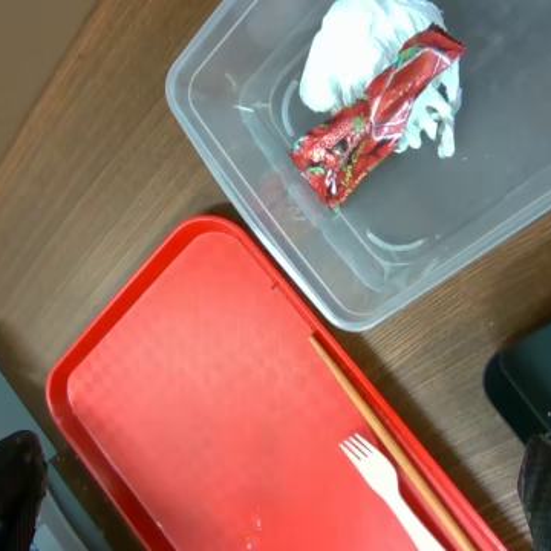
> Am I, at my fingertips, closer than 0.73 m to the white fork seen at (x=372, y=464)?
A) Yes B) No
A) Yes
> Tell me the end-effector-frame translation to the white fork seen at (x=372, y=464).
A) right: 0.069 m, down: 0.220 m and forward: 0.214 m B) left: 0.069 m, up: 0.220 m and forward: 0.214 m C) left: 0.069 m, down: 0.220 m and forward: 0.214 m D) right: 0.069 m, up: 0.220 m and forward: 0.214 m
A) right: 0.069 m, down: 0.220 m and forward: 0.214 m
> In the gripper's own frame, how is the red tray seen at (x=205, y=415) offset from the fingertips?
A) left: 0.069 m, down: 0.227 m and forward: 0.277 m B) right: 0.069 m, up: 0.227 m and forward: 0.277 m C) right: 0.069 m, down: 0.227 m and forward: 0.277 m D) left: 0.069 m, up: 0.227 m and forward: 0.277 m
A) left: 0.069 m, down: 0.227 m and forward: 0.277 m
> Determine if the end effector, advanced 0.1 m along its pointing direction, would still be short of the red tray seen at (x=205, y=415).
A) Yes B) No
A) Yes
